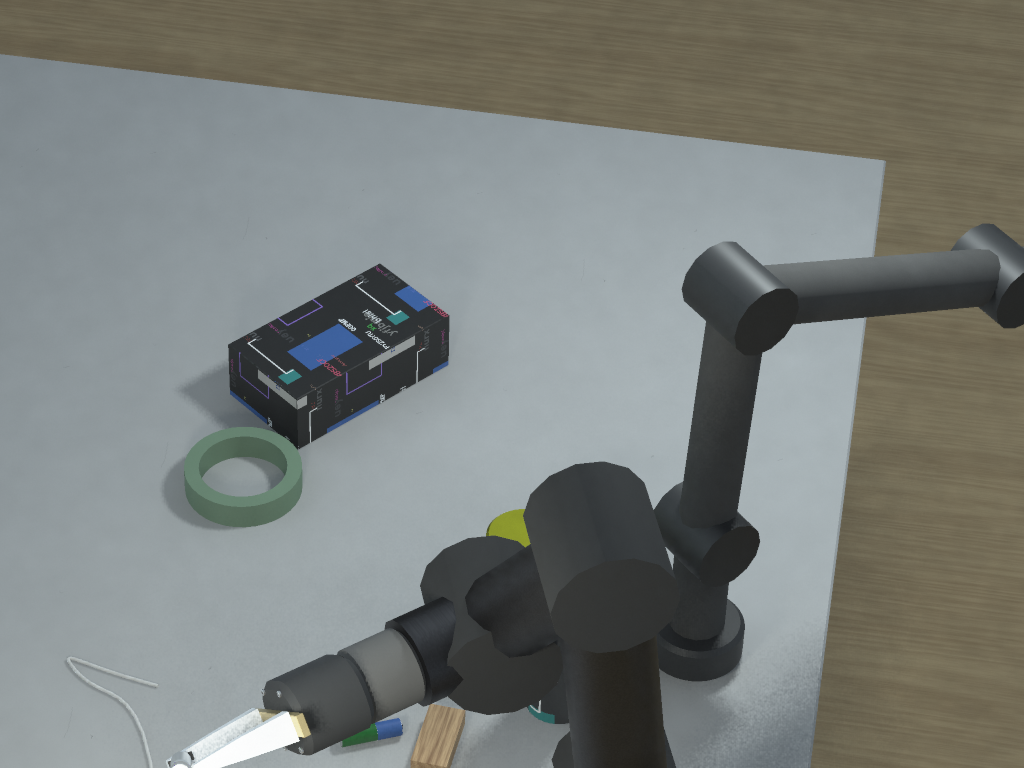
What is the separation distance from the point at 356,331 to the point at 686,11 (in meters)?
2.131

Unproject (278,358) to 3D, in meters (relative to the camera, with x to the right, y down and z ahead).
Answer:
(-0.204, -0.022, 2.858)

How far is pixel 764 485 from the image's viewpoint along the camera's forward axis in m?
2.842

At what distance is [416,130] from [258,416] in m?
0.447

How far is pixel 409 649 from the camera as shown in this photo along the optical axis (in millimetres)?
2303

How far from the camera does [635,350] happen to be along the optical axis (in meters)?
2.972

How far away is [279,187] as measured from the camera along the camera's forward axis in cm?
313.8

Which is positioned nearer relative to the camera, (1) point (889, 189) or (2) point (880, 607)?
(2) point (880, 607)

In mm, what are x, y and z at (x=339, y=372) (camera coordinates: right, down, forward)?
(-150, -10, 2847)

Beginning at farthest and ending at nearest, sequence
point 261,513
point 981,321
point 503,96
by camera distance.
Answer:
point 503,96 > point 981,321 > point 261,513

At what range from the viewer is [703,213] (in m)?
3.126

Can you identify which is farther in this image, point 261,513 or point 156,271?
point 156,271

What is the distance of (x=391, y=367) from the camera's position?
2.890 meters

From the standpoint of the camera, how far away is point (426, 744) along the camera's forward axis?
101.69 inches

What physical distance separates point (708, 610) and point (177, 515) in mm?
478

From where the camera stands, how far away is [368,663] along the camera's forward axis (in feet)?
7.519

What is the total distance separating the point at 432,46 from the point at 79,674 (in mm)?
2317
